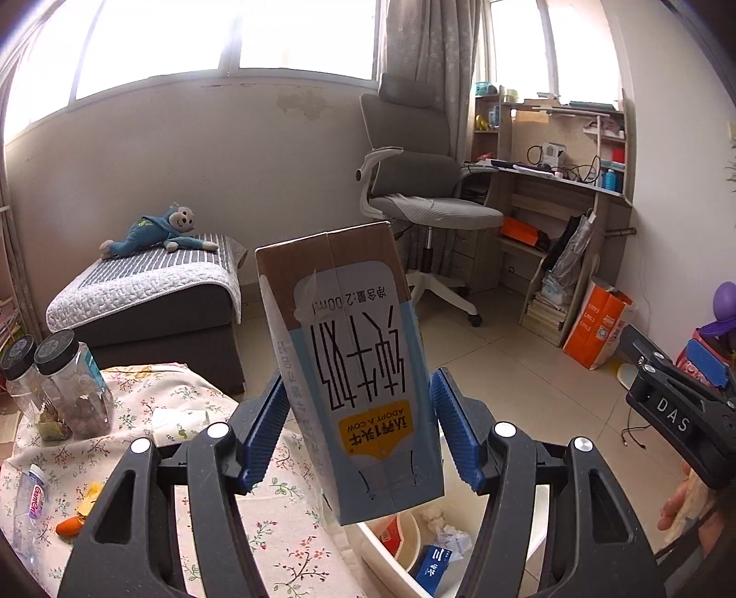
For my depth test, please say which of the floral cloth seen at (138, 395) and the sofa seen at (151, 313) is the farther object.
sofa
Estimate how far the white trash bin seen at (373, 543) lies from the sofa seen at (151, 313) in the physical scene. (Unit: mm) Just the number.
620
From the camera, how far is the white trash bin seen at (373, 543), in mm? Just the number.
221
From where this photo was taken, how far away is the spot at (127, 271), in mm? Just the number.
559
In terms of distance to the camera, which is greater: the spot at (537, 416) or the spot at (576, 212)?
spot at (576, 212)
